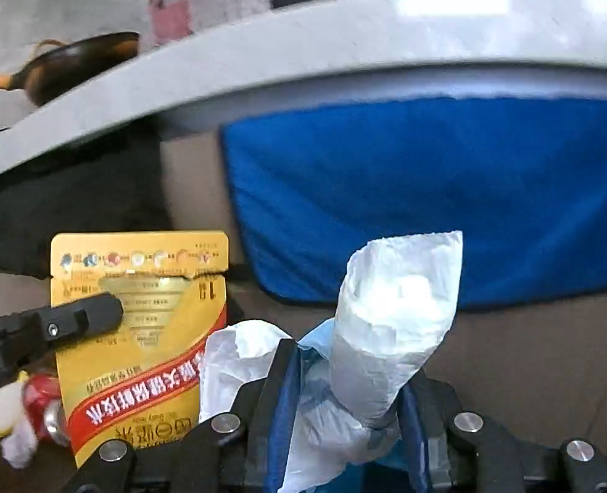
For the dark frying pan at (x=69, y=71) versus point (x=593, y=126), closer to the camera is point (x=593, y=126).
The depth of the grey tabletop at (x=408, y=39) is 0.22m.
Measured from the camera, point (x=318, y=213) is 0.30m away.
The camera sees point (x=490, y=33) at a depth of 0.20m.
The camera sees point (x=509, y=242) at a depth of 0.26m.
